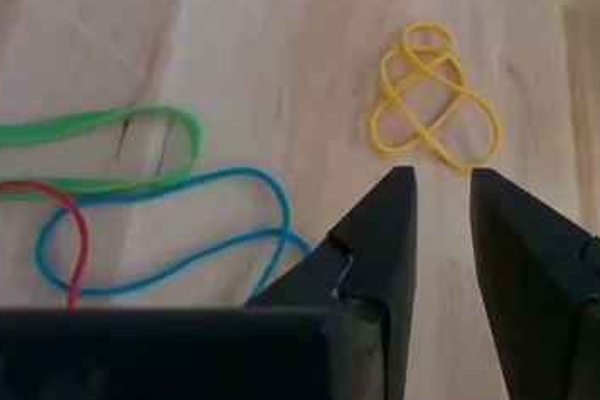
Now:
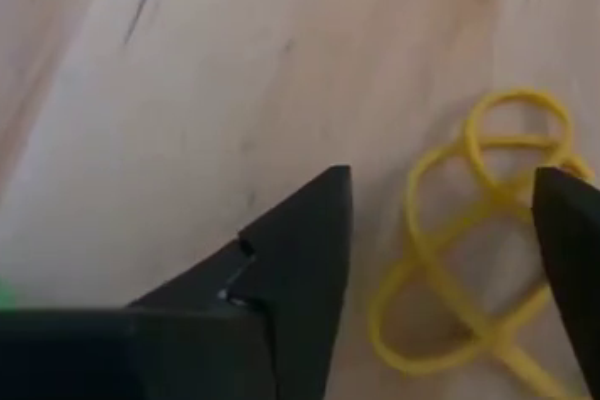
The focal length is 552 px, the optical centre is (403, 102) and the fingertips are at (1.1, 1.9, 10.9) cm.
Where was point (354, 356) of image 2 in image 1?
[364, 147]
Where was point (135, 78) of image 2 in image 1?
[228, 7]
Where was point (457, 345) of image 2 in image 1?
[411, 139]
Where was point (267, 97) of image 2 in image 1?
[301, 22]
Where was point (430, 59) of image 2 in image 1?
[381, 7]
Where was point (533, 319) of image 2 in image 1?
[442, 127]
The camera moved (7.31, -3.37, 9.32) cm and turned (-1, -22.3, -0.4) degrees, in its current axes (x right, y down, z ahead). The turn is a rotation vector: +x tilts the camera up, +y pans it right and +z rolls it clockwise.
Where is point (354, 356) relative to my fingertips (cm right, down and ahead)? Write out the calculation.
In image 1: (364, 147)
Lens distortion: small
With the camera's turn undone = (364, 147) rotated by (1, 22.3, 0.4) degrees = (585, 140)
Disparity in x = 585 - 354 = 231 px
Pixels from centre = 585 - 403 = 182 px
Depth = (focal length × move right - pixels from centre × move ahead) / disparity = (552 × 7.31 - 182 × 9.32) / 231 = (4035.12 - 1696.24) / 231 = 2338.88 / 231 = 10.1 cm
Right of the camera = (x - centre x) × depth / focal length = (354 - 403) × 10.1 / 552 = -0.9 cm
Down from the camera = (y - centre y) × depth / focal length = (356 - 102) × 10.1 / 552 = 4.6 cm
Offset = (right, down, depth) - fingertips = (-0.9, 4.6, 10.1) - (1.1, 1.9, 10.9) = (-2.0, 2.7, -0.8) cm
Between the fingers? no
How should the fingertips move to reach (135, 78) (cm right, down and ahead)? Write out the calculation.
In image 1: (228, 7)
Lens distortion: small
With the camera's turn undone = (228, 7) rotated by (1, 22.3, 0.4) degrees = (449, 1)
Disparity in x = 449 - 135 = 314 px
Pixels from centre = 449 - 403 = 46 px
Depth = (focal length × move right - pixels from centre × move ahead) / disparity = (552 × 7.31 - 46 × 9.32) / 314 = (4035.12 - 428.72) / 314 = 3606.4 / 314 = 11.5 cm
Right of the camera = (x - centre x) × depth / focal length = (135 - 403) × 11.5 / 552 = -5.6 cm
Down from the camera = (y - centre y) × depth / focal length = (78 - 102) × 11.5 / 552 = -0.5 cm
Offset = (right, down, depth) - fingertips = (-5.6, -0.5, 11.5) - (1.1, 1.9, 10.9) = (-6.7, -2.4, 0.6) cm
Between the fingers? no
